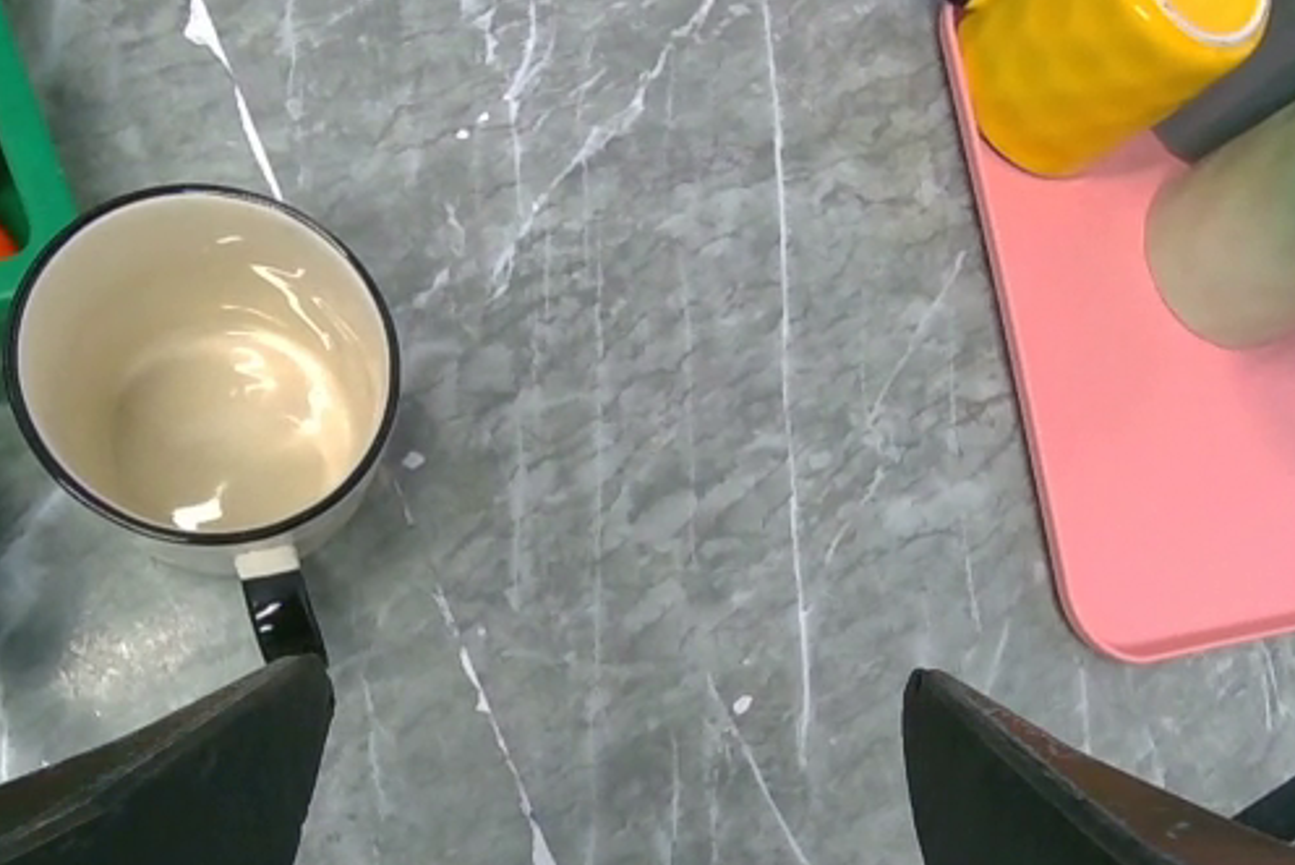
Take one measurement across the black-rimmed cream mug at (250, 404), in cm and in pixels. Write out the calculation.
Physical size ≈ 9.1 cm
Edges: (53, 240), (360, 496)
Size in pixels = √((360 − 53)² + (496 − 240)²) = 400 px
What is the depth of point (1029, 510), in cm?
42.0
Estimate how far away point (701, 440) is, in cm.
37.7
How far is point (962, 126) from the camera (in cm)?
43.0
